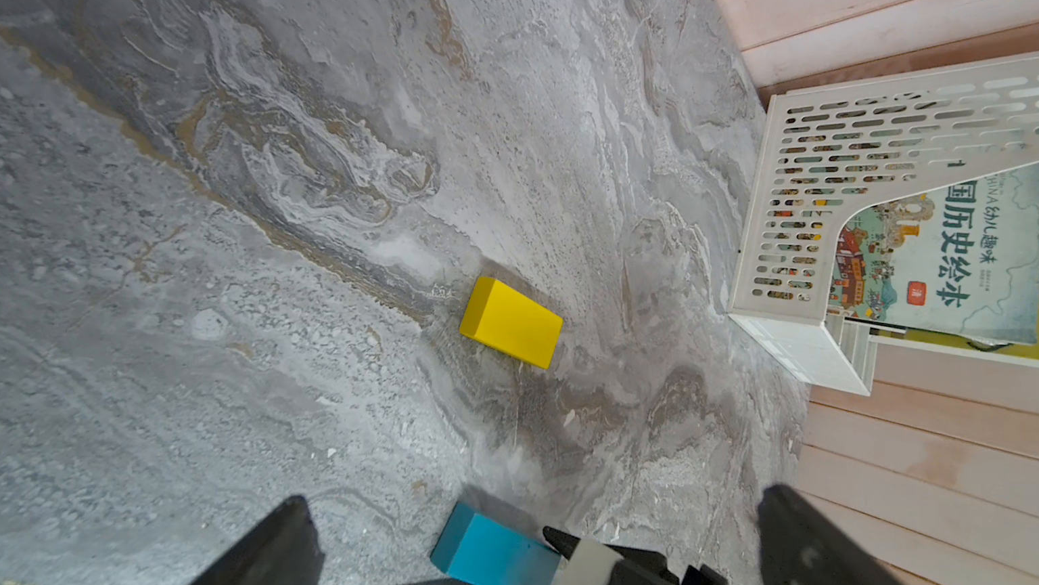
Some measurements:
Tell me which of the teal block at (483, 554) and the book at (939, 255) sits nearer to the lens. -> The teal block.
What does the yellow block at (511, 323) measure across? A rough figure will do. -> 30 mm.
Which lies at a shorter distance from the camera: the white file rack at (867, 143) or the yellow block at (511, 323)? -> The yellow block.
